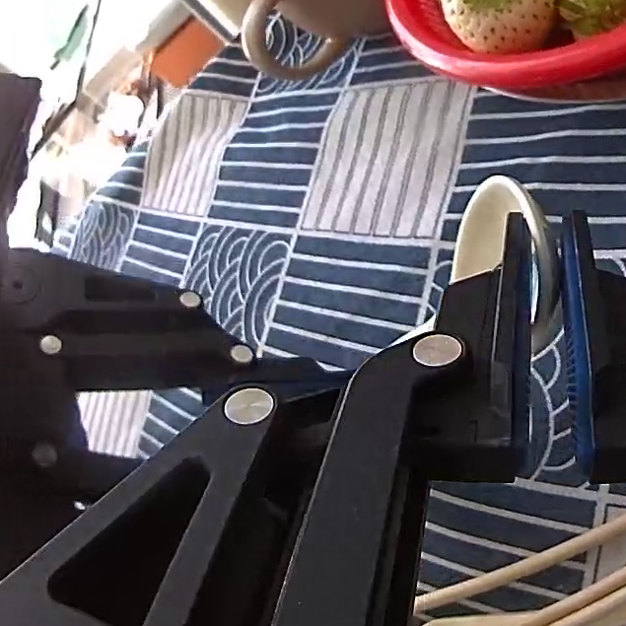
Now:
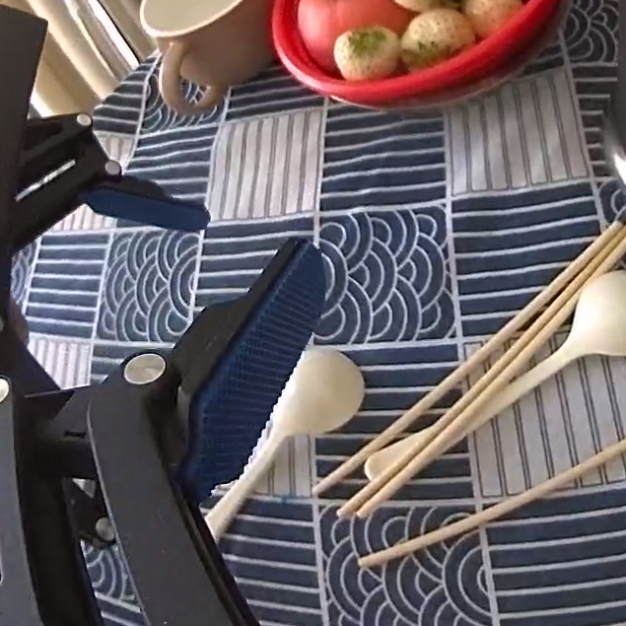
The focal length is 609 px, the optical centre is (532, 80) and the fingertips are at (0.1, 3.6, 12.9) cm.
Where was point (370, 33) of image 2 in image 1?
out of view
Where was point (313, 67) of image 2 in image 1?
[428, 23]
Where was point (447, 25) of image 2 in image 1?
out of view
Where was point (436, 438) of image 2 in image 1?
out of view
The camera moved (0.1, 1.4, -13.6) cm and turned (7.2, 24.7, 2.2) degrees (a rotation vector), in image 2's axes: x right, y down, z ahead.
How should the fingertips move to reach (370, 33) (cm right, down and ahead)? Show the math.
Same point in image 1: out of view, so can't triangulate
Depth by eye ≈ 28.0 cm
Right of the camera ≈ -7.7 cm
Down from the camera ≈ -2.3 cm
Offset = (right, down, depth) - fingertips = (-7.7, -2.3, 28.0) - (0.1, 3.6, 12.9) = (-7.8, -5.9, 15.1) cm
Between the fingers? no
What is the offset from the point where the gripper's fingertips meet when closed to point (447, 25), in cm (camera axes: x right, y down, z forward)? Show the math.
Same point in image 1: out of view, so can't triangulate
Depth by eye ≈ 27.6 cm
Right of the camera = (x - centre x) · depth / focal length = (447 - 532) · 27.6 / 609 = -3.9 cm
Down from the camera = (y - centre y) · depth / focal length = (25 - 80) · 27.6 / 609 = -2.5 cm
Offset = (right, down, depth) - fingertips = (-3.9, -2.5, 27.6) - (0.1, 3.6, 12.9) = (-4.0, -6.1, 14.7) cm
Between the fingers? no
